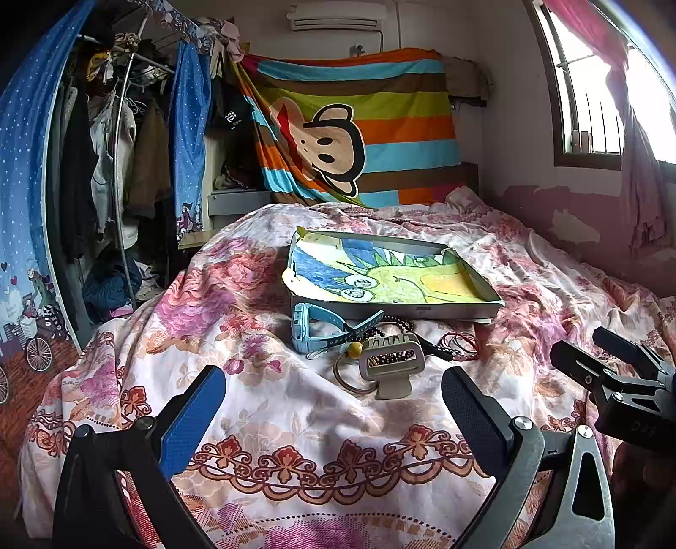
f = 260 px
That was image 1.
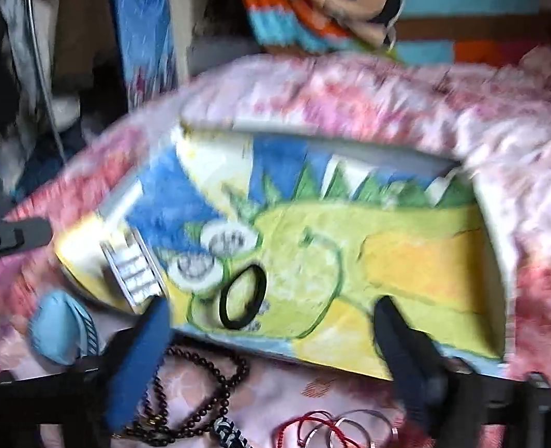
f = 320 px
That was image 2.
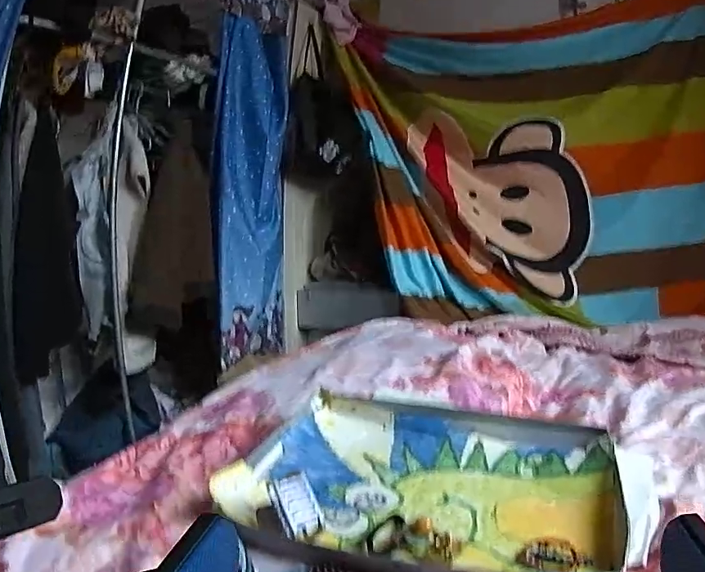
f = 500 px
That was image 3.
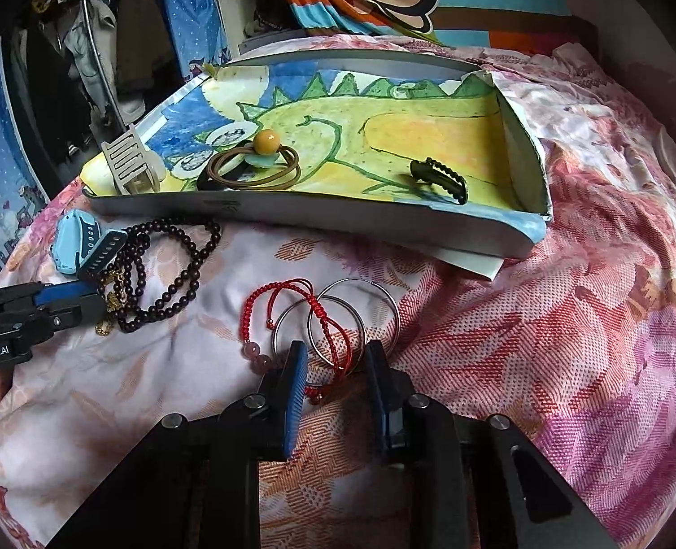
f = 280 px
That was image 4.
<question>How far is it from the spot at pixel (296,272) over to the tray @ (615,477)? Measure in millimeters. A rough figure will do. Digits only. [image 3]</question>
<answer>1449</answer>
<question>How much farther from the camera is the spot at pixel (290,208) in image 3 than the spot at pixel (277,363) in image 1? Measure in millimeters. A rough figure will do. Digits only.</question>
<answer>1473</answer>
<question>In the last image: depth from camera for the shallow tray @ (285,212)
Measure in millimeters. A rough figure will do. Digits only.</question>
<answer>133</answer>
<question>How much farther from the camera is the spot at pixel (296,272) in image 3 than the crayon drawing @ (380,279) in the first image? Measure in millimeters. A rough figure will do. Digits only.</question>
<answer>1307</answer>
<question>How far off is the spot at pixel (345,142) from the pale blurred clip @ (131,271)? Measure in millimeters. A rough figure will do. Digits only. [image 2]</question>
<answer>264</answer>
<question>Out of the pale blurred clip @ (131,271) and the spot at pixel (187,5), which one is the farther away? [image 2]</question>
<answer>spot at pixel (187,5)</answer>
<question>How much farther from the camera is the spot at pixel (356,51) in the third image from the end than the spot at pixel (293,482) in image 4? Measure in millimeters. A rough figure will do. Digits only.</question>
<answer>1138</answer>
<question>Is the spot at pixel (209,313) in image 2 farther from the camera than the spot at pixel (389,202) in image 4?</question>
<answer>yes</answer>
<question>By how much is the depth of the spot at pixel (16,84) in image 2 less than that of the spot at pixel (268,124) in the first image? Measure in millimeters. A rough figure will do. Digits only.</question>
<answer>612</answer>
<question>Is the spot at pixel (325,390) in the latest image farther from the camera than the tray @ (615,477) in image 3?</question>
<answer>no</answer>
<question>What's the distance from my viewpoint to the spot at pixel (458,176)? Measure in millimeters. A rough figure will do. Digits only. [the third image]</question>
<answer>1769</answer>
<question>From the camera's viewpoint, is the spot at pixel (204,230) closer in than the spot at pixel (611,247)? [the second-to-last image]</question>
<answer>yes</answer>
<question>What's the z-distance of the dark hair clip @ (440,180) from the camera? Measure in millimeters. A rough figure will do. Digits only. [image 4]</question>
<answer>135</answer>
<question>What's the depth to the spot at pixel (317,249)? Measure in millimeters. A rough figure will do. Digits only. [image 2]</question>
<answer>273</answer>
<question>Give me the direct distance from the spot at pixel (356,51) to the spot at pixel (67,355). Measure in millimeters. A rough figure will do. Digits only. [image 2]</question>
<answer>1416</answer>
